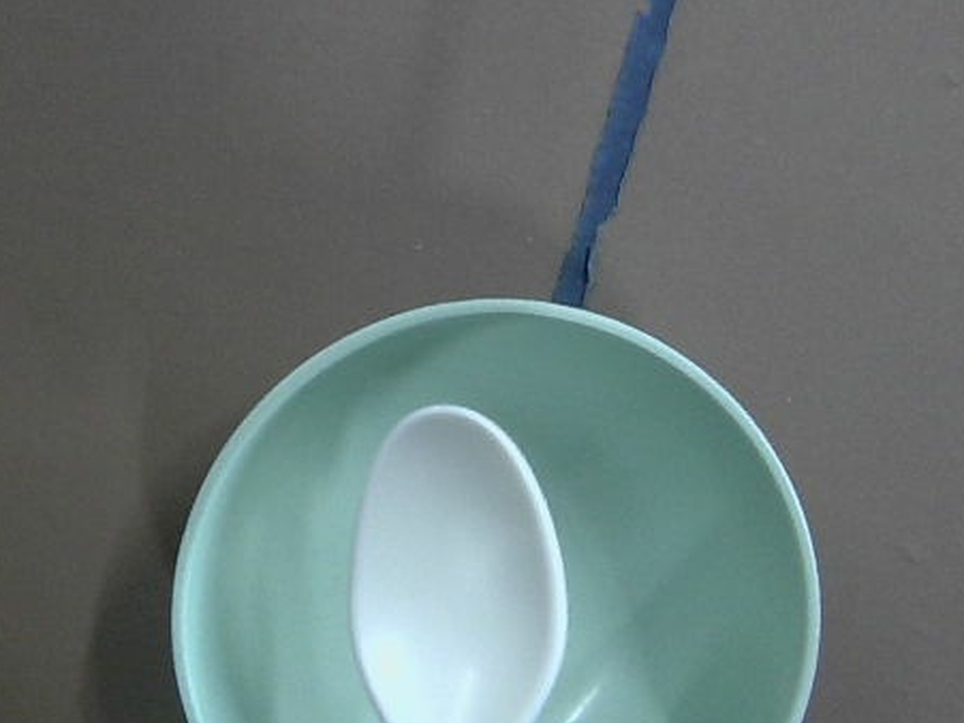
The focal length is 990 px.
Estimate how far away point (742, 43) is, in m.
0.26
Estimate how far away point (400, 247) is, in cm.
25.8
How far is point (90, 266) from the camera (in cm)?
25.7
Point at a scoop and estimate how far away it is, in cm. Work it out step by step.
Position in the image: (458, 576)
Endpoints: (353, 628), (565, 628)
Span in the image = 565 - 353 = 212 px
Physical span: about 3.5 cm
Depth = focal length * physical span / span in the image = 990 * 3.5 / 212 = 16.3 cm
